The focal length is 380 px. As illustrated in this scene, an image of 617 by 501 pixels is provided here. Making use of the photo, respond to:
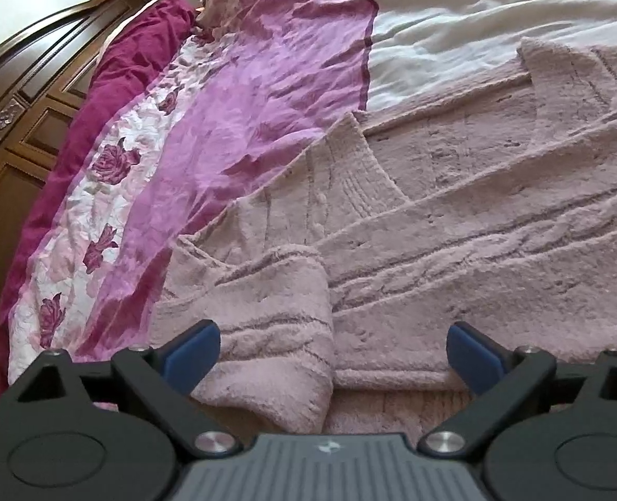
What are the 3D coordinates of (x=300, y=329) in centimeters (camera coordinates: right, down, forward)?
(-0.4, 3.9, 19.3)

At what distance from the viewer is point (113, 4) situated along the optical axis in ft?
4.594

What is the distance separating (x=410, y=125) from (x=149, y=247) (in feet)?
1.146

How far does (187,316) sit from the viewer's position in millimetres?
272

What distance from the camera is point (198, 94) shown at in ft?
2.349

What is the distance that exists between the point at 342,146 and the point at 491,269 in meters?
0.171

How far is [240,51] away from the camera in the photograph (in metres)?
0.704

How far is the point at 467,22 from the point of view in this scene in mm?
279

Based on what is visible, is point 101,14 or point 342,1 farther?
point 101,14

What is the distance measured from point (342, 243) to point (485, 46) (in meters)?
0.201

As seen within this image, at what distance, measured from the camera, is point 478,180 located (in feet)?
0.625

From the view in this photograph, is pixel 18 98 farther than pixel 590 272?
Yes

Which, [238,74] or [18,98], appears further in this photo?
[18,98]

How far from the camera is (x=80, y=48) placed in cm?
124.3

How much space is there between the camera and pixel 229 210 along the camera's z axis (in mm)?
352

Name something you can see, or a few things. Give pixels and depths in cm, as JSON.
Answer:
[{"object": "cardigan", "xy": [515, 232], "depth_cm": 16.8}]

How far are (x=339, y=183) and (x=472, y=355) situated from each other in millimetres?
196

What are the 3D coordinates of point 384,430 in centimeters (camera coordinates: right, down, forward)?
(3.5, 8.5, 16.6)
